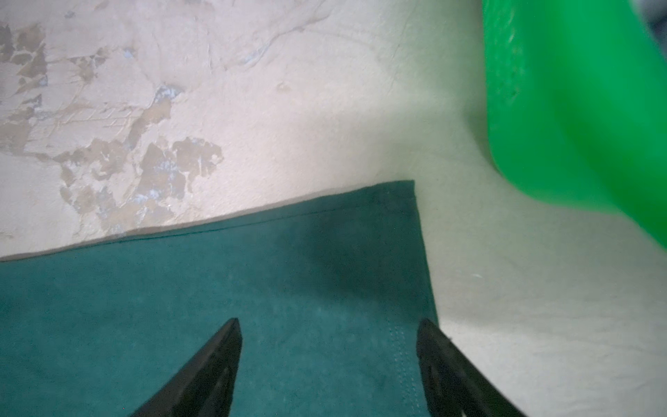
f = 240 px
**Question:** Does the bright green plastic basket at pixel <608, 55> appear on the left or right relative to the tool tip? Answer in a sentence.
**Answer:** That's right.

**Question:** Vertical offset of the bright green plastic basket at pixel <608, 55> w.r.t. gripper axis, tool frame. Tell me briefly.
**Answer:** 9.1 cm up in the tool frame.

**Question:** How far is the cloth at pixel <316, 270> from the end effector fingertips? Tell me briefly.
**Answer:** 4.6 cm, roughly.

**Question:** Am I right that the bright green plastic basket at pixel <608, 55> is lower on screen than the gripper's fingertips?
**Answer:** No.

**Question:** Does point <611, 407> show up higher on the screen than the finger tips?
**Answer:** No.

